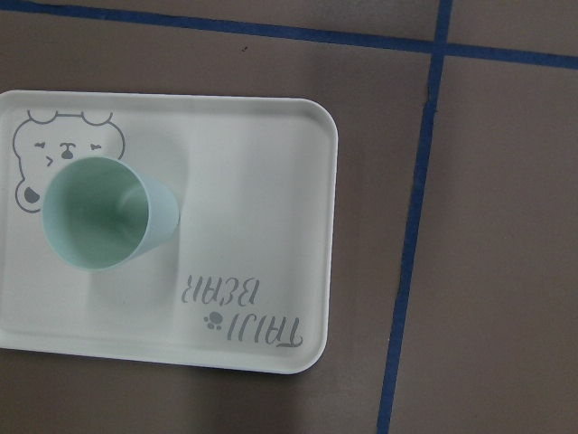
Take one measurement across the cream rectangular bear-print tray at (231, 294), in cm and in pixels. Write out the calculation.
Physical size ≈ 22.5 cm
Edges: (161, 362), (169, 95)
Size in pixels = √((169 - 161)² + (362 - 95)²) = 267 px
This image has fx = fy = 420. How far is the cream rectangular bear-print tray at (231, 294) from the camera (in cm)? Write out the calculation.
Distance from the camera = focal length · physical size / size in pixels = 420 · 22.5 / 267 = 35.4 cm
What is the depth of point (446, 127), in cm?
33.9
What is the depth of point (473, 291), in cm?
33.7
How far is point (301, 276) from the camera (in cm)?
34.7
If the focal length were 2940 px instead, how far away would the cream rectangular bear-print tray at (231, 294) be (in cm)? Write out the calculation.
Distance from the camera = focal length · physical size / size in pixels = 2940 · 22.5 / 267 = 247.8 cm
